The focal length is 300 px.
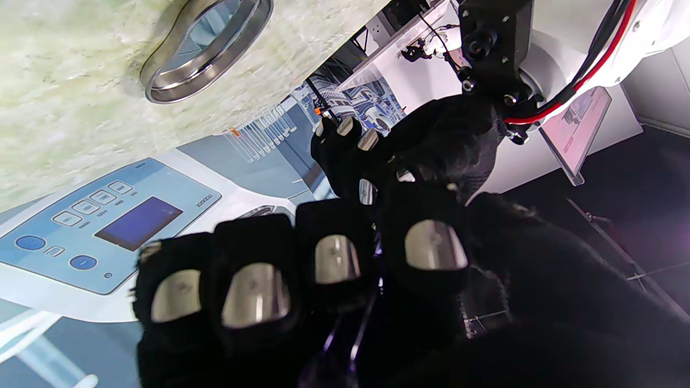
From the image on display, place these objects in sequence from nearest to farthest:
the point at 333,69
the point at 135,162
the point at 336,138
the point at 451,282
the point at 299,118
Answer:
1. the point at 451,282
2. the point at 336,138
3. the point at 135,162
4. the point at 299,118
5. the point at 333,69

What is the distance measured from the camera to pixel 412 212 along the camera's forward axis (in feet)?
0.236

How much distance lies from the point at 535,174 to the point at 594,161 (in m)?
0.543

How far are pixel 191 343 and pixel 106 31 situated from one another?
299mm

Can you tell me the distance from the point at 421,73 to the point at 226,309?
3757 millimetres

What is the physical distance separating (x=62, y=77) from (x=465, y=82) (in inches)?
13.63

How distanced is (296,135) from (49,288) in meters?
0.863

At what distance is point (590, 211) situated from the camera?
2983 mm

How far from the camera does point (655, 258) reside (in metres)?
2.472

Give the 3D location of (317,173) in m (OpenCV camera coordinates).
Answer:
(-0.105, -0.080, 1.139)

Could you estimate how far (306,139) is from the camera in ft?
3.962

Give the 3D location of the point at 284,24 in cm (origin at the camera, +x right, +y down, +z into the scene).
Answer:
(-9.7, -27.0, 46.8)

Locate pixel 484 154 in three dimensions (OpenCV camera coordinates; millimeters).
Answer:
(90, -25, 190)

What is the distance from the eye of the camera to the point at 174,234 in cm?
59.7

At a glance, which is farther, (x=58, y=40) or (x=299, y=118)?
(x=299, y=118)

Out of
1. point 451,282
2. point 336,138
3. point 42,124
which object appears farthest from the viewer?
point 42,124

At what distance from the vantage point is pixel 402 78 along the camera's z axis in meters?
3.467

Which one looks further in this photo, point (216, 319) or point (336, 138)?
point (336, 138)

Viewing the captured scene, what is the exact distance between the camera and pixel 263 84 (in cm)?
68.0

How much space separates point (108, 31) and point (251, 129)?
72.7 cm

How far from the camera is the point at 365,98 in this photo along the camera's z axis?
242.4 centimetres

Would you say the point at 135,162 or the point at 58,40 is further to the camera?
the point at 135,162

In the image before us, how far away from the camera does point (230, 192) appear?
2.476 ft
